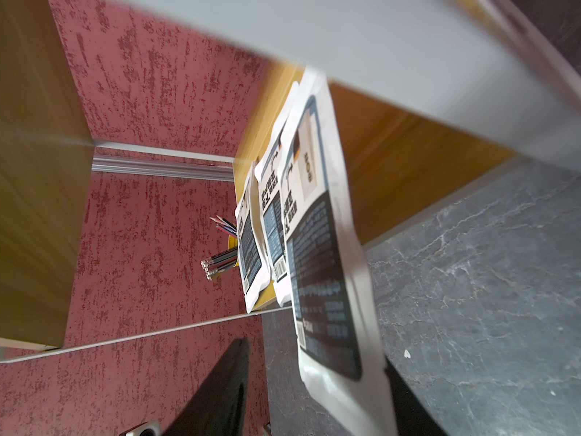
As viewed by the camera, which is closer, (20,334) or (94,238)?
(20,334)

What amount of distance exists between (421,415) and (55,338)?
0.258 m

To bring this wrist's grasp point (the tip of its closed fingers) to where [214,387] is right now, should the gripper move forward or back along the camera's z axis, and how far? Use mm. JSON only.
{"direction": "back", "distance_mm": 25}

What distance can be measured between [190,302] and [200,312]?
41mm

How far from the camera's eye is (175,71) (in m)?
0.482

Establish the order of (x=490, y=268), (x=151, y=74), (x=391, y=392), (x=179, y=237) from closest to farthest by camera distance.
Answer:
1. (x=391, y=392)
2. (x=490, y=268)
3. (x=151, y=74)
4. (x=179, y=237)

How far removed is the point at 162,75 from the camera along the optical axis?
0.488 metres

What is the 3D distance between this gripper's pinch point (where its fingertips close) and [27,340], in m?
0.177

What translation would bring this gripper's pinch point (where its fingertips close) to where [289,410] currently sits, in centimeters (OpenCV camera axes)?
(-0.4, 35.2, 45.9)

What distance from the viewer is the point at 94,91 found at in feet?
1.651

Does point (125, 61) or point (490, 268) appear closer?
point (490, 268)

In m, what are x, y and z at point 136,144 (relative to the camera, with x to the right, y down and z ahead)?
(-0.418, -0.188, 0.678)

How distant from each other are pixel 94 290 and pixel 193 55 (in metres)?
0.581

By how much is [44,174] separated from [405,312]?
13.78 inches

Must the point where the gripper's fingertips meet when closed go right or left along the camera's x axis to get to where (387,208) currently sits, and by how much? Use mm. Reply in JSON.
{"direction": "right", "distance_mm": 38}

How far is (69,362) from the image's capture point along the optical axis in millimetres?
585

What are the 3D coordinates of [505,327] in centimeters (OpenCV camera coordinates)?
(18.0, 8.5, 19.9)

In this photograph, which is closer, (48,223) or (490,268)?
(48,223)

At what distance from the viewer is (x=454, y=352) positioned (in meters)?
0.236

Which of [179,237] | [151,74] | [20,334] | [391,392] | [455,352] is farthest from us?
[179,237]

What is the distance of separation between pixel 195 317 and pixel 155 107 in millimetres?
524

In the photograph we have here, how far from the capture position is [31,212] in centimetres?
15.6

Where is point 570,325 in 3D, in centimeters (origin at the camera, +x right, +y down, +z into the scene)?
(19.7, 7.0, 16.6)

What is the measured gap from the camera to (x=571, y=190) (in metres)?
0.164

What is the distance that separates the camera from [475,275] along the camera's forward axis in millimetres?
219

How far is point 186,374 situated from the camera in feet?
2.204

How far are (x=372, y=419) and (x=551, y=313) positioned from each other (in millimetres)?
203
